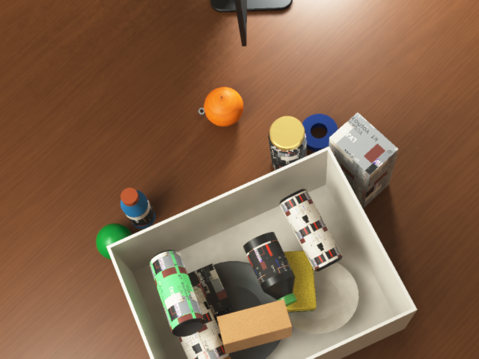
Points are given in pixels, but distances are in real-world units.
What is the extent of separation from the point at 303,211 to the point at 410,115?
34.0 cm

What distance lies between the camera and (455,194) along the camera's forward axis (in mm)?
1406

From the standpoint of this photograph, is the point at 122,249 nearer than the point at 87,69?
Yes

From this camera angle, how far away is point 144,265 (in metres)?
1.40

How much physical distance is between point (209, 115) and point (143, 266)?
0.31m

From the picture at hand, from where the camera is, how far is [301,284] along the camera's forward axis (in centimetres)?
129.8

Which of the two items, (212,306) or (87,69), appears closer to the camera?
(212,306)

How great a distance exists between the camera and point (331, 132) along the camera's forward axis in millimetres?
1450

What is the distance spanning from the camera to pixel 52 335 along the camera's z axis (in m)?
1.38

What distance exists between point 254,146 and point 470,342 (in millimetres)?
524

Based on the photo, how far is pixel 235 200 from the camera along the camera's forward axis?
1.30 m

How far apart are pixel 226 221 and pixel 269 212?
0.09 m

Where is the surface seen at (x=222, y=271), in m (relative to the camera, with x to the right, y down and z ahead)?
(-0.030, 0.163, 1.374)

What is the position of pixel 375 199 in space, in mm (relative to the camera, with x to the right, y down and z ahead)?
(249, 36, 1416)

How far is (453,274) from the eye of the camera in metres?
1.35

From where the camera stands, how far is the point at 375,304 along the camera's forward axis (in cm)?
134.5

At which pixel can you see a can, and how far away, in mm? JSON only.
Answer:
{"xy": [310, 229], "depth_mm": 1271}

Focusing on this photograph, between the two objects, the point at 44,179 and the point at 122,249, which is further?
the point at 44,179
